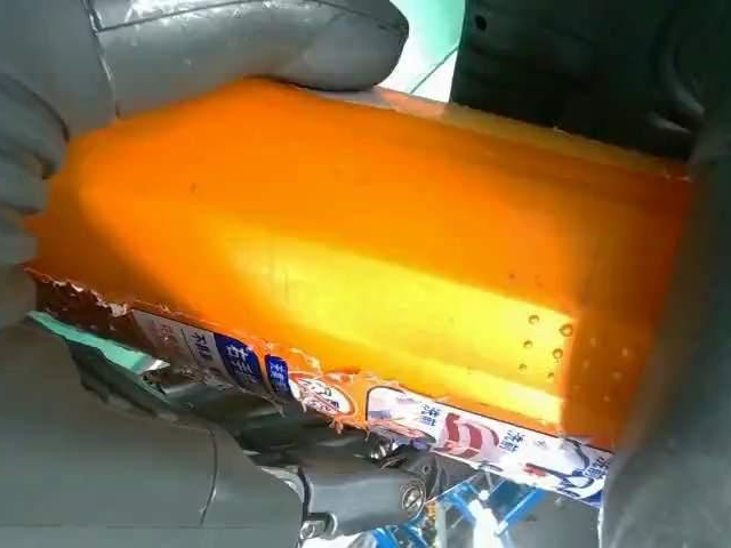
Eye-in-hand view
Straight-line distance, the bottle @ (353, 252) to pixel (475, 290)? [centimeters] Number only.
2.1
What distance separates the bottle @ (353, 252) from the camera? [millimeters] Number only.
82
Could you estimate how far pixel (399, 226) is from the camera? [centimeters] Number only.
8.3
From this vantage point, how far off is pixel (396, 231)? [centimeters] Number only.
8.2
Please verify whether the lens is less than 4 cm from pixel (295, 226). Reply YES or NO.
NO
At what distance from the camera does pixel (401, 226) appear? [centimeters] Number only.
8.3
